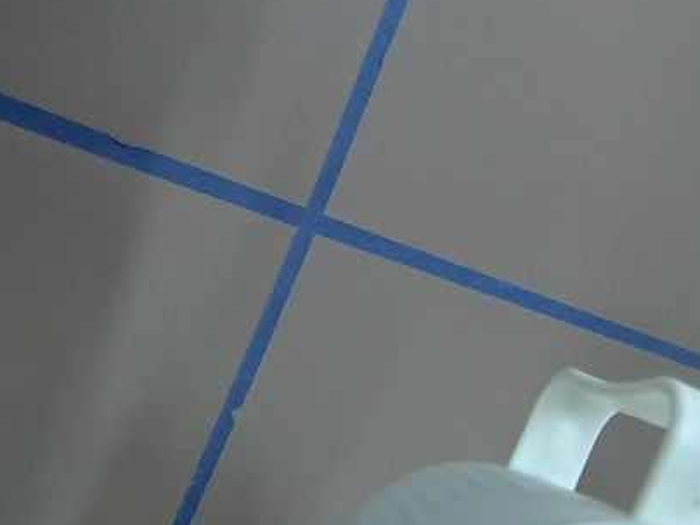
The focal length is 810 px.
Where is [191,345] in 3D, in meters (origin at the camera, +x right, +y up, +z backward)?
(-0.075, -0.039, -0.376)

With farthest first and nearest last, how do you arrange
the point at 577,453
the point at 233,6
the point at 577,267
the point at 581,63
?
the point at 577,267
the point at 581,63
the point at 233,6
the point at 577,453

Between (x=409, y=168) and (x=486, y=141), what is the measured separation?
0.045m

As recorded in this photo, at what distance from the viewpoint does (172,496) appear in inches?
15.55

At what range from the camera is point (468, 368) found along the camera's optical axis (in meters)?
0.454

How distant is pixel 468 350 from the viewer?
17.71 inches

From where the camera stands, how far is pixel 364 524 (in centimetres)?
19.8

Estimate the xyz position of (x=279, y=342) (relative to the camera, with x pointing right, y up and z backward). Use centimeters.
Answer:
(-3.5, -3.9, -39.6)

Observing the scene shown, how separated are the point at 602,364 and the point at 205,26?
0.313 meters

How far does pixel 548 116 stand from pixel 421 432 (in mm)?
184

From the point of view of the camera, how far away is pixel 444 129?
1.315 feet

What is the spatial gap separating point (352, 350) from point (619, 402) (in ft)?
0.626

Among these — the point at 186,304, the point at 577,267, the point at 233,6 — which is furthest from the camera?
the point at 577,267

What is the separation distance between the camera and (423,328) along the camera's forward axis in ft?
1.416

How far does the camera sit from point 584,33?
1.378ft

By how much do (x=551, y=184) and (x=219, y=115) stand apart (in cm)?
19.0

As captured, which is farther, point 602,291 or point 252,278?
point 602,291

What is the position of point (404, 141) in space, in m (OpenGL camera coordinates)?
(0.026, 0.059, -0.393)

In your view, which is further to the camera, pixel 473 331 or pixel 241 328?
pixel 473 331

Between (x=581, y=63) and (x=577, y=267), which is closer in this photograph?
(x=581, y=63)

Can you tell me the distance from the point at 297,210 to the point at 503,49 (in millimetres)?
130

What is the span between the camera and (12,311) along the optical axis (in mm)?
334

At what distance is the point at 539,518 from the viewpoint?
177 millimetres
